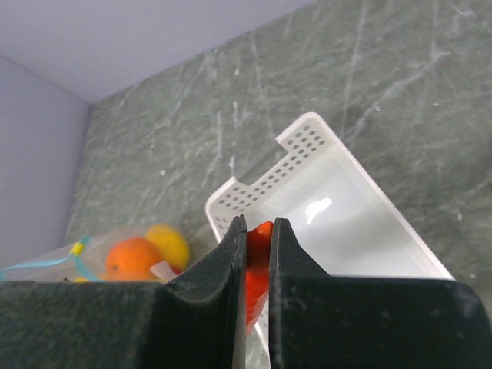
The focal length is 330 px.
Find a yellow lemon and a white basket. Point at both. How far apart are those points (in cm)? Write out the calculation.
Yellow lemon: at (165, 237), depth ≈ 53.2 cm
White basket: at (317, 190), depth ≈ 49.2 cm
Offset in the image plane ≈ 24.9 cm
Depth offset = 53.2 - 49.2 = 4.0 cm
Distance = sqrt(offset in the image plane^2 + depth offset^2) = sqrt(24.9^2 + 4.0^2) = 25.2 cm
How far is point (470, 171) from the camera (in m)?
0.398
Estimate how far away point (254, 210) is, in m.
0.531
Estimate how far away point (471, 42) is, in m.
0.443
